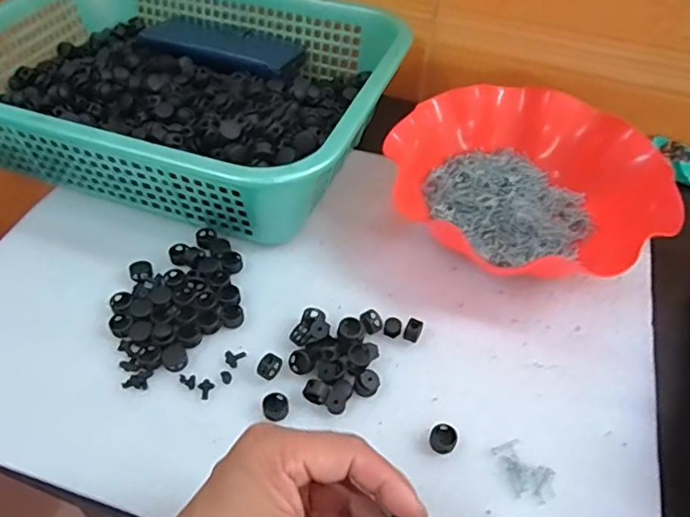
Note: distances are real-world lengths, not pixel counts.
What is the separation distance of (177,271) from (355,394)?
0.569 feet

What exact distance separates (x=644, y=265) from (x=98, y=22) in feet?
2.063

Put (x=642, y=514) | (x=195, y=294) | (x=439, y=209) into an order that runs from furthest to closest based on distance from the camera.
(x=439, y=209), (x=195, y=294), (x=642, y=514)

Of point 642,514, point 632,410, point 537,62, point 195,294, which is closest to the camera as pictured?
point 642,514

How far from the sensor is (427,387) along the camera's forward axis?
16.28 inches

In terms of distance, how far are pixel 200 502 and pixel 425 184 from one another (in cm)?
34.7

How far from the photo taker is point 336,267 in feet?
1.598

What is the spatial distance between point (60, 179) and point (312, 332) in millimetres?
280

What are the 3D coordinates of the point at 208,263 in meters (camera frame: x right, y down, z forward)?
(-0.109, 0.004, 0.471)

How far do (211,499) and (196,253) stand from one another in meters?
0.253

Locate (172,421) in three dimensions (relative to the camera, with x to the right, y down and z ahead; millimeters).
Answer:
(-115, 108, 390)

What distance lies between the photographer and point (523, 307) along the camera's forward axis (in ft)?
1.530

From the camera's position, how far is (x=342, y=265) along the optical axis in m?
0.489

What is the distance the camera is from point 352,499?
0.970 ft

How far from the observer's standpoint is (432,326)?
447 mm

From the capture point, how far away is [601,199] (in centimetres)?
51.6

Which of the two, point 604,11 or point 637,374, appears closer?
point 637,374

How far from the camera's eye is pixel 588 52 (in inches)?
23.12

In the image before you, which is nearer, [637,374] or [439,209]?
[637,374]

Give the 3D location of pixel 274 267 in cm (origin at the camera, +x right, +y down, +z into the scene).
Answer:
(-5.8, 0.7, 48.0)

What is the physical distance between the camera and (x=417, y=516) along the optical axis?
0.265 metres

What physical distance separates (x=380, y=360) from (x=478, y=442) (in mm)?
87

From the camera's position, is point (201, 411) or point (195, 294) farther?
point (195, 294)
